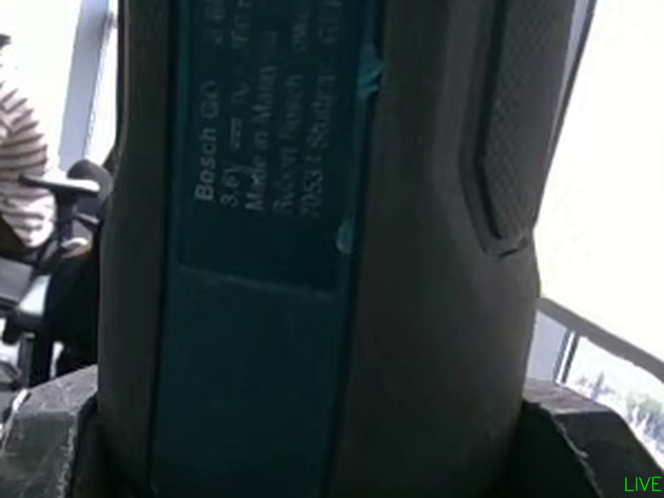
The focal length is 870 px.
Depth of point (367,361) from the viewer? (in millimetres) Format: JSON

{"estimate_mm": 66}

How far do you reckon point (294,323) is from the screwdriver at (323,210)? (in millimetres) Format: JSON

{"estimate_mm": 9}

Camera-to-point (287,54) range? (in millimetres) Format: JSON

{"estimate_mm": 61}

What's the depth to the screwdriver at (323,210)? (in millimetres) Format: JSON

{"estimate_mm": 63}

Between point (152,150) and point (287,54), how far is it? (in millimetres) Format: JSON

{"estimate_mm": 12}

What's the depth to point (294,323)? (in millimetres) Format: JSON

{"estimate_mm": 65}

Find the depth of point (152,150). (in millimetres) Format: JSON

{"estimate_mm": 65}

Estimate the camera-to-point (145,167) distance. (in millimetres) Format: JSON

{"estimate_mm": 66}

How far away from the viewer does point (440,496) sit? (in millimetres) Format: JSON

{"estimate_mm": 73}

